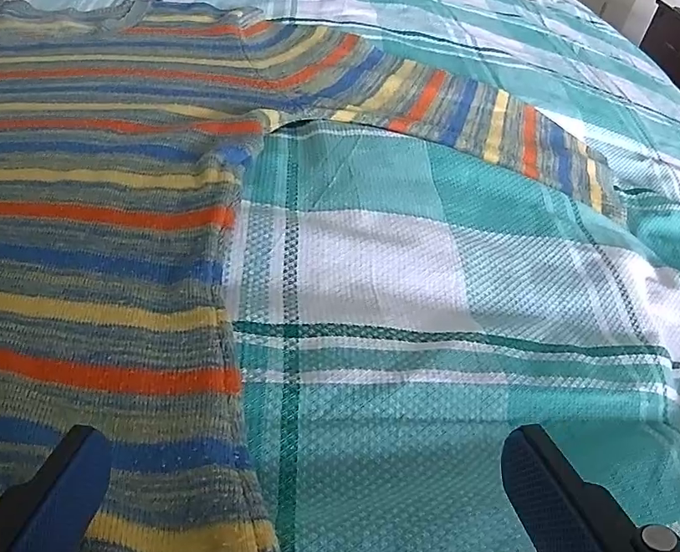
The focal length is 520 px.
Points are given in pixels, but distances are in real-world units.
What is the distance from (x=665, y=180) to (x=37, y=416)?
1.585ft

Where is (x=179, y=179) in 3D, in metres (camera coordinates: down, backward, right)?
(-0.046, -0.230, -0.075)

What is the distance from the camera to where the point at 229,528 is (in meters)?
0.120

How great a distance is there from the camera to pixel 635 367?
21.4 cm

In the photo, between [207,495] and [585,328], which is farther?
[585,328]

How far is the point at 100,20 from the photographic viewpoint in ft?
1.221

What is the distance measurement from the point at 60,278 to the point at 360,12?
40.2 centimetres

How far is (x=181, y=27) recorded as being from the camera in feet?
1.233

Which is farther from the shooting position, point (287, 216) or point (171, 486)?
point (287, 216)

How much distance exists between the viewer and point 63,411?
13.6cm

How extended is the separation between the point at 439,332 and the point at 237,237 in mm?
93

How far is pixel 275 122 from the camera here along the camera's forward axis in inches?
11.60

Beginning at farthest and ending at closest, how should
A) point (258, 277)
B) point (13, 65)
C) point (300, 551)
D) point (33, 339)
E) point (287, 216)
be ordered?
point (13, 65) > point (287, 216) > point (258, 277) > point (33, 339) > point (300, 551)

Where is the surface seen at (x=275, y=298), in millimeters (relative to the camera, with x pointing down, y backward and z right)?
(9, -199, -25)

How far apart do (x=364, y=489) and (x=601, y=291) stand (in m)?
0.178

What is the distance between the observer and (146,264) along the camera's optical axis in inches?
7.50

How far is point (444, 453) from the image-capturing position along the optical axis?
0.530 ft
